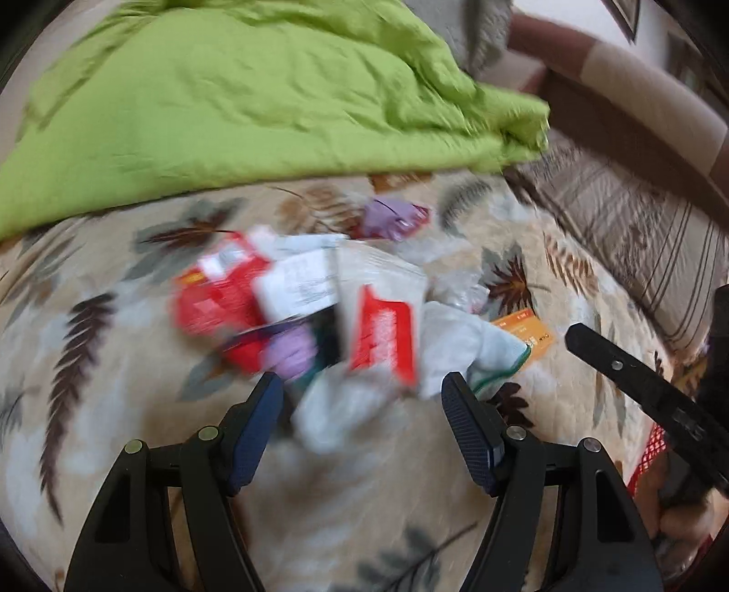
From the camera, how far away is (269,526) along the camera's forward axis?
4.92 inches

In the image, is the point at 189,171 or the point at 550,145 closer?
the point at 189,171

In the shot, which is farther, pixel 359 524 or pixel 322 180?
pixel 322 180

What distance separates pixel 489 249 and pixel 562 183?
32.3cm

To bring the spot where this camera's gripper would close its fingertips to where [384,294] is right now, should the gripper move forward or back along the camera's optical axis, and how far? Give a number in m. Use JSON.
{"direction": "forward", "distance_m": 0.040}

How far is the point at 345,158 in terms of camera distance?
0.357 metres

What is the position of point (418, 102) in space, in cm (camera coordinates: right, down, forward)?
(10.4, -37.6, 41.8)

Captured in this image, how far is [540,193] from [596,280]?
212 millimetres

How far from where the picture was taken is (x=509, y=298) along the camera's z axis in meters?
0.289

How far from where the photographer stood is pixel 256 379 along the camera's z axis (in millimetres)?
188

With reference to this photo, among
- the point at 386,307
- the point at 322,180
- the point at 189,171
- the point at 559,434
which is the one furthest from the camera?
the point at 322,180

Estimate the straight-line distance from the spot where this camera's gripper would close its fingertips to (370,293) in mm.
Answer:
53

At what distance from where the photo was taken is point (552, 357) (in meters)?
0.245

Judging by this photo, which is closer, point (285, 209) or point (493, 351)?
point (493, 351)

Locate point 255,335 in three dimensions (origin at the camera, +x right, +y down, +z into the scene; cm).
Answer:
(-6.2, 1.8, 15.2)

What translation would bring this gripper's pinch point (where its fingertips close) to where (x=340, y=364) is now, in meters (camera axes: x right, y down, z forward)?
(-0.011, -0.005, 0.004)

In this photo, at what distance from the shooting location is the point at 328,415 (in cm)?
13.2

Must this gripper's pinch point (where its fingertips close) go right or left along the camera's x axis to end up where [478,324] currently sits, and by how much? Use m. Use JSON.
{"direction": "right", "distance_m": 0.075}

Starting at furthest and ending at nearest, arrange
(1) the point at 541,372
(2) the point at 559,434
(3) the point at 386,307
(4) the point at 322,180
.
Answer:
(4) the point at 322,180, (1) the point at 541,372, (2) the point at 559,434, (3) the point at 386,307

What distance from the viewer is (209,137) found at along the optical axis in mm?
292

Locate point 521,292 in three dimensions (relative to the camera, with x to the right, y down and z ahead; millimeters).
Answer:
(190, -13, 299)

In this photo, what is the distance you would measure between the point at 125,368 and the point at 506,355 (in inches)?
11.52

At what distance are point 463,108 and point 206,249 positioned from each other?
1.629 feet

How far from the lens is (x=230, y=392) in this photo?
17.8 centimetres

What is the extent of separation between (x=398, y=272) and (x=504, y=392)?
142 mm

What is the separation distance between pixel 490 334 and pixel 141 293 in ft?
0.991

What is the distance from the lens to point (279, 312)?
0.146 meters
